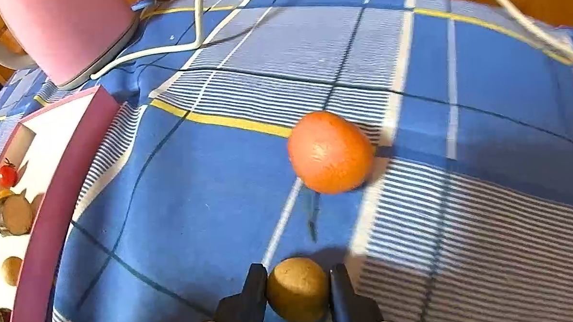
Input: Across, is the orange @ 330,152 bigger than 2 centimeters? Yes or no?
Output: Yes
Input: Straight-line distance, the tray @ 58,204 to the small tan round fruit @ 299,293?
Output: 17.2 centimeters
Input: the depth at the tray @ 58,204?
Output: 15.3 centimeters
